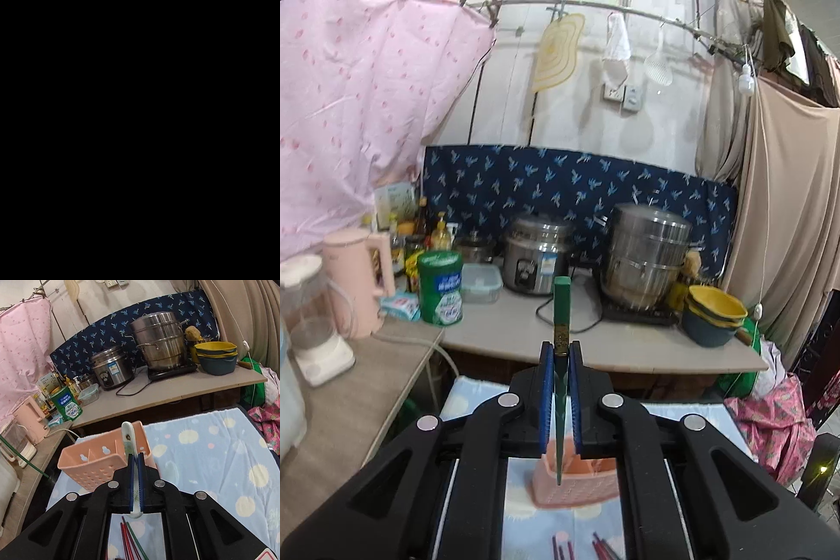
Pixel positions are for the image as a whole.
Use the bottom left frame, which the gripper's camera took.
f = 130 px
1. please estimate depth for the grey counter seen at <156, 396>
about 0.586 m
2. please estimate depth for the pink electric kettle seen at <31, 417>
about 0.550 m
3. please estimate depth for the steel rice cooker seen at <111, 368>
about 0.766 m
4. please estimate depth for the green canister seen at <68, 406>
about 0.655 m
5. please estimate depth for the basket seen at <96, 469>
about 0.222 m
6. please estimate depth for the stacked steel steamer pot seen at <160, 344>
about 0.589 m
